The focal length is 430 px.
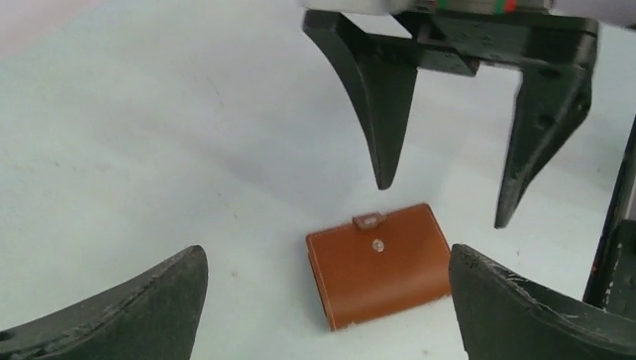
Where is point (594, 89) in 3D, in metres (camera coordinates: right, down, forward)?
(0.308, -0.100, 0.465)

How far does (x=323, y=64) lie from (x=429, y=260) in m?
0.29

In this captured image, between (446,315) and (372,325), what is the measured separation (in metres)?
0.06

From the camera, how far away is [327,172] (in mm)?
412

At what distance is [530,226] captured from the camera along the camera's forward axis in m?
0.36

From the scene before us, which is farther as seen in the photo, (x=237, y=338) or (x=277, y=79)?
(x=277, y=79)

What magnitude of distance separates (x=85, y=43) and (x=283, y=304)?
463 mm

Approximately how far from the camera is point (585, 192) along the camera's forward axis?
1.243 ft

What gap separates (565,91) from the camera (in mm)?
167

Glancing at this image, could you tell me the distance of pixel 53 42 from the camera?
580 mm

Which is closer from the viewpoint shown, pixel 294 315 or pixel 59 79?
pixel 294 315

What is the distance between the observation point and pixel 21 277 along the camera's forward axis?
14.16 inches

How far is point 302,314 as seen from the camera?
0.32 meters

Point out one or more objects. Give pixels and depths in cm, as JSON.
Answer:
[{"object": "card holder", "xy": [377, 266], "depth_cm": 31.6}]

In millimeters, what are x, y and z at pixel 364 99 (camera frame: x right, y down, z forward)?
(26, -44, 238)

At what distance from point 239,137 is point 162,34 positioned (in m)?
0.23

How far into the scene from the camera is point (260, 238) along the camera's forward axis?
36.9 centimetres

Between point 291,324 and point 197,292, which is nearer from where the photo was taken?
point 197,292
